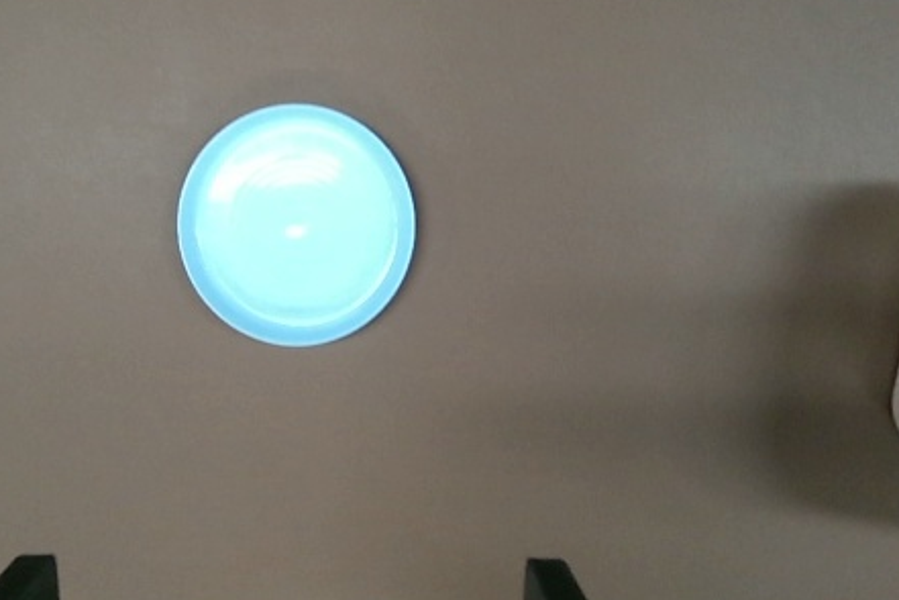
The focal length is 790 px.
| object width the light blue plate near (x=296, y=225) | 18.5 centimetres |
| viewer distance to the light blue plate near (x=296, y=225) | 62.2 centimetres |
